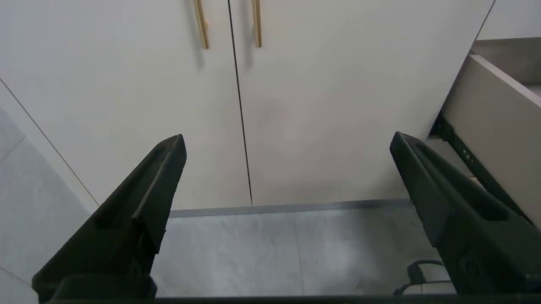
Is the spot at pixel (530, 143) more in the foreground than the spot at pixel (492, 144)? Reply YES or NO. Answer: YES
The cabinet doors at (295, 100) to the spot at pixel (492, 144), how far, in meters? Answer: 0.341
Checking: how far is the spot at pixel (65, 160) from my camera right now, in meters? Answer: 0.582
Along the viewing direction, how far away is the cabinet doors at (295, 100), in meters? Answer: 0.507
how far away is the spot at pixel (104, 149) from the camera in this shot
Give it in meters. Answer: 0.564
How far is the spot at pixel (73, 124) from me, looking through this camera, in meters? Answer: 0.515
